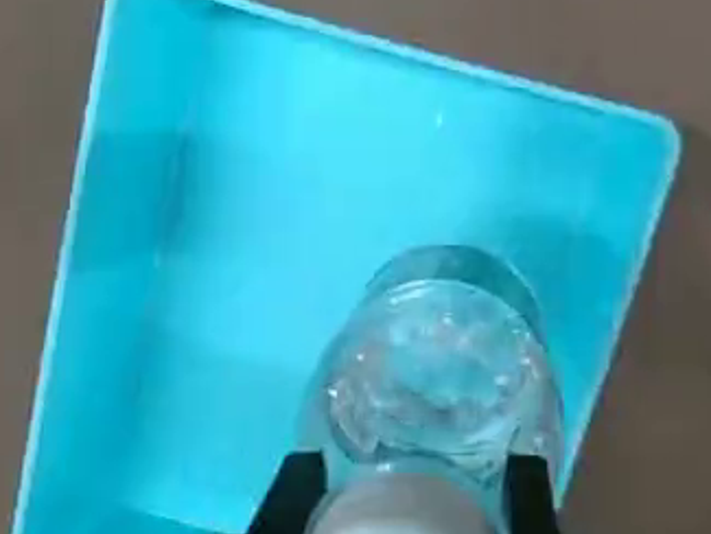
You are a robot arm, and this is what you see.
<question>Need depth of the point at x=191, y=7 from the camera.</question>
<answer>Along the camera's viewing axis, the point at x=191, y=7 is 44.4 cm out.</answer>
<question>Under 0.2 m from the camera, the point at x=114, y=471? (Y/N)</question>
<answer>N</answer>
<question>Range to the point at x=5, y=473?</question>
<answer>The distance from the camera to the point at x=5, y=473 is 54.7 cm.</answer>
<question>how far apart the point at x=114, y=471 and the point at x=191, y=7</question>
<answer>Taking depth into account, the point at x=114, y=471 and the point at x=191, y=7 are 27.7 cm apart.</answer>
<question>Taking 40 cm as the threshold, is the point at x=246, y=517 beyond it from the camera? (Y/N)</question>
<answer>Y</answer>
